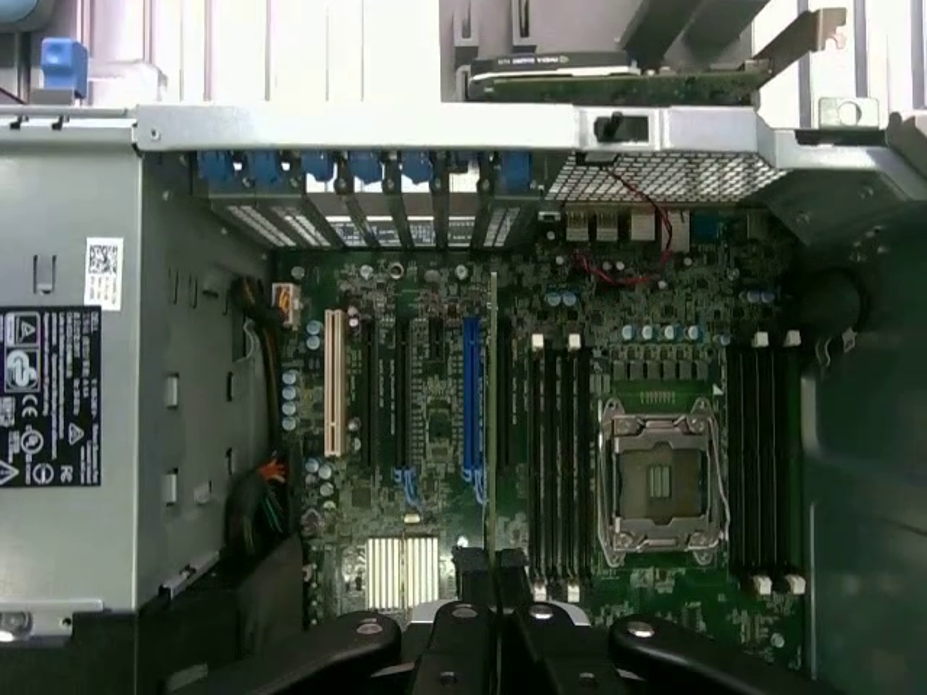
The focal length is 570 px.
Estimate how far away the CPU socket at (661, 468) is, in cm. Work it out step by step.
Physical size ≈ 8.3 cm
Edge pixels: (661, 415), (663, 551)
Size in pixels = √((663 - 661)² + (551 - 415)²) = 136 px
Distance from the camera = focal length · physical size / size in pixels = 570 · 8.3 / 136 = 34.8 cm
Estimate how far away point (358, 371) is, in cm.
35.0
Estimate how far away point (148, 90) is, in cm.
23.6
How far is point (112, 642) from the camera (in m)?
0.197
